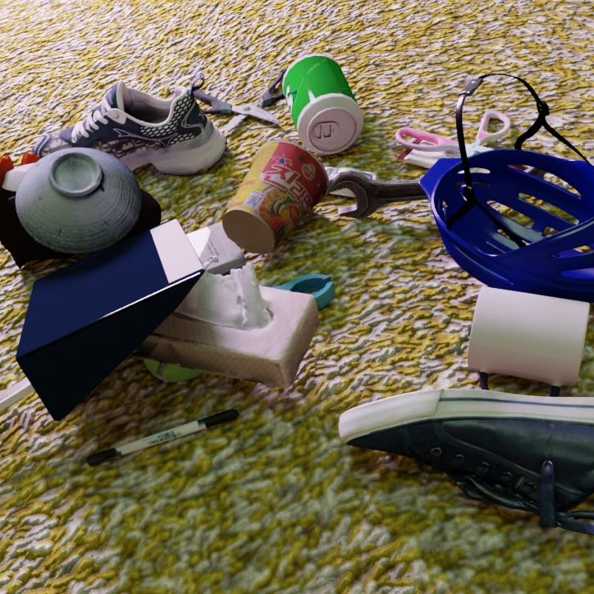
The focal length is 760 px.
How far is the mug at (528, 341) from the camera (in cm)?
70.6
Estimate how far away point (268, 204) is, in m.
0.832
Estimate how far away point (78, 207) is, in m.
0.790
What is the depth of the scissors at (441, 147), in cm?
96.4
